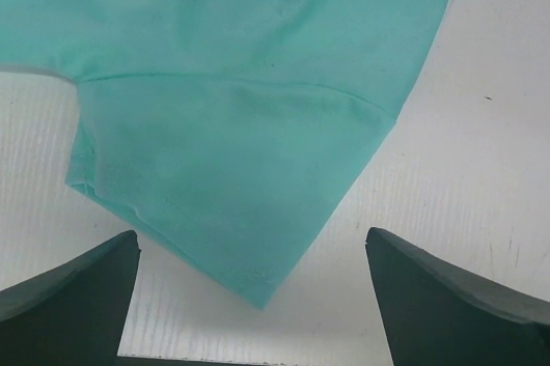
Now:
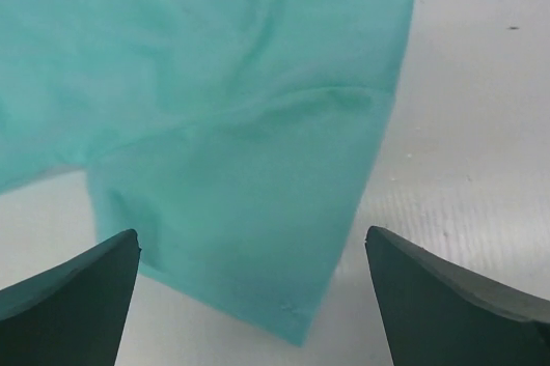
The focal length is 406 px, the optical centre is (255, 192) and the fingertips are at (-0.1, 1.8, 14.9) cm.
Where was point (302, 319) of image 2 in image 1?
[270, 288]
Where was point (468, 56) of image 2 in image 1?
[454, 109]
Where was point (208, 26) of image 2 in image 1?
out of view
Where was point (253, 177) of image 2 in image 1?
[258, 151]
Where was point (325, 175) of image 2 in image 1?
[321, 169]
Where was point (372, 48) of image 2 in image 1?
[391, 72]
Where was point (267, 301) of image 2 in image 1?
[242, 267]
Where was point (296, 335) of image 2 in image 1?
[260, 300]
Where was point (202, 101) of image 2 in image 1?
[227, 57]
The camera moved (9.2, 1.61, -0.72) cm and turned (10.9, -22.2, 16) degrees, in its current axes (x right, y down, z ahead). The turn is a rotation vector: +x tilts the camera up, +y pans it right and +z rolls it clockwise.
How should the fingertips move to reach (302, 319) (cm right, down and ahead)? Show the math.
Match in image 1: (270, 288)
Lens distortion: small
With the camera's turn undone = (270, 288) rotated by (-10.9, 22.2, -16) degrees = (489, 357)
Parallax in x = 489 − 302 = 187 px
Pixels from centre = 489 − 255 = 234 px
Depth = (focal length × move right − pixels from centre × move ahead) ÷ parallax = (406 × 9.2 − 234 × (-0.72)) ÷ 187 = (3735.2 − (-168.48)) ÷ 187 = 3903.68 ÷ 187 = 20.9 cm
Right of the camera = (x − centre x) × depth ÷ focal length = (302 − 255) × 20.9 ÷ 406 = 2.4 cm
Down from the camera = (y − centre y) × depth ÷ focal length = (319 − 192) × 20.9 ÷ 406 = 6.5 cm
Offset = (right, down, depth) − fingertips = (2.4, 6.5, 20.9) − (-0.1, 1.8, 14.9) = (2.5, 4.7, 6.0) cm
Would closing now pinch that exact spot? no
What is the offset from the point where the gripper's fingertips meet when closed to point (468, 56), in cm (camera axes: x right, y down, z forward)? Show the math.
Match in image 1: (454, 109)
Lens distortion: small
With the camera's turn undone = (454, 109) rotated by (-10.9, 22.2, -16) degrees = (659, 82)
Parallax in x = 659 − 468 = 191 px
Pixels from centre = 659 − 255 = 404 px
Depth = (focal length × move right − pixels from centre × move ahead) ÷ parallax = (406 × 9.2 − 404 × (-0.72)) ÷ 191 = (3735.2 − (-290.88)) ÷ 191 = 4026.08 ÷ 191 = 21.1 cm
Right of the camera = (x − centre x) × depth ÷ focal length = (468 − 255) × 21.1 ÷ 406 = 11.1 cm
Down from the camera = (y − centre y) × depth ÷ focal length = (56 − 192) × 21.1 ÷ 406 = -7.1 cm
Offset = (right, down, depth) − fingertips = (11.1, -7.1, 21.1) − (-0.1, 1.8, 14.9) = (11.2, -8.9, 6.2) cm
Would closing now pinch that exact spot? no
